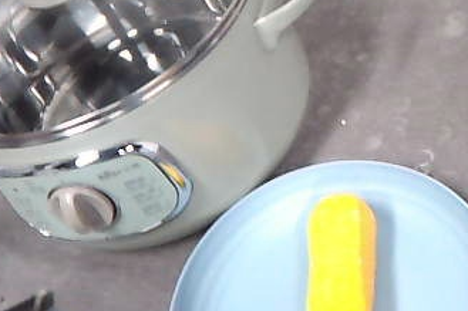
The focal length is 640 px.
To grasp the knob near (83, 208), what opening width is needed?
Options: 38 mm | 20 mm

38 mm

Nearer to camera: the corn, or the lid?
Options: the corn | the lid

the corn

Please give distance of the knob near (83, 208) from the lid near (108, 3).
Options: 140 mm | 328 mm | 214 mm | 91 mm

214 mm

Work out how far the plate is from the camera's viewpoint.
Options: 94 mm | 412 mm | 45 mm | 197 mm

412 mm

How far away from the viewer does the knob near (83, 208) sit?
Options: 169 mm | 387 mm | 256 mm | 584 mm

387 mm

